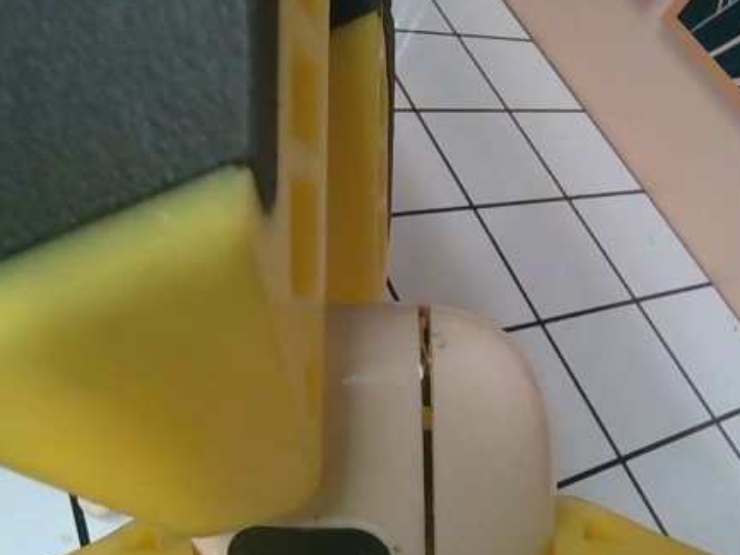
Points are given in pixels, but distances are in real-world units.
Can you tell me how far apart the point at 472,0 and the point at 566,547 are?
69.3 cm

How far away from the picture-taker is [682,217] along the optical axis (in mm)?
574

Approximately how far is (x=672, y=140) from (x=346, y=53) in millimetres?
548

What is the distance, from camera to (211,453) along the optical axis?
0.063 m

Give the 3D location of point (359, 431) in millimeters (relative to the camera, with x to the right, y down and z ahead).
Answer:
(-1, 16, 69)

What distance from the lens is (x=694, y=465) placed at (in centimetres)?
43.1

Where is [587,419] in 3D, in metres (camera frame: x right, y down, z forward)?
(0.134, 0.088, 0.418)

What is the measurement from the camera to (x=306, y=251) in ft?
0.208

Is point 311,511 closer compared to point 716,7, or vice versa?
point 311,511

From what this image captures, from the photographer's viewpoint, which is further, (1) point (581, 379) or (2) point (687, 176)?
(2) point (687, 176)

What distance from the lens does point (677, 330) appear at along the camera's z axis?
0.505 meters

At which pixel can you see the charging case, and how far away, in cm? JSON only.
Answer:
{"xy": [482, 444], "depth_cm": 7.0}

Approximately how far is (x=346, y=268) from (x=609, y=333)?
1.329 ft

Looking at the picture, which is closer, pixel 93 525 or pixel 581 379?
pixel 93 525

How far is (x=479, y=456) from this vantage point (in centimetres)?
7.0

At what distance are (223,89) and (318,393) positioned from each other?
0.032 meters

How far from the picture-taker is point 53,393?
0.182 feet

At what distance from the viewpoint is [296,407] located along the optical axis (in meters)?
0.061
